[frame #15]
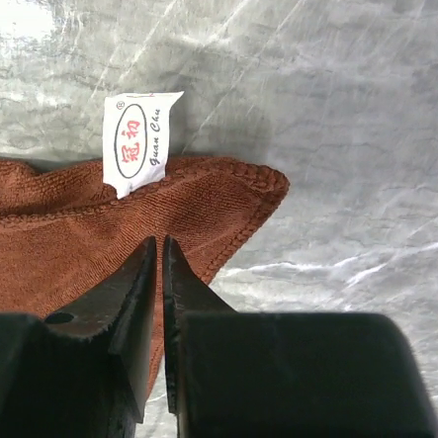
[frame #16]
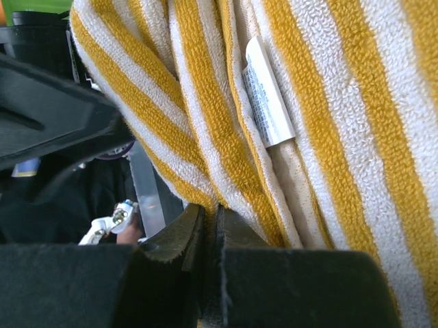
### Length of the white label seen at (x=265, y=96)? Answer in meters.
0.040 metres

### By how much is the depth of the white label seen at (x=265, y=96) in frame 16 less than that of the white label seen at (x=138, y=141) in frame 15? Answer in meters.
0.033 metres

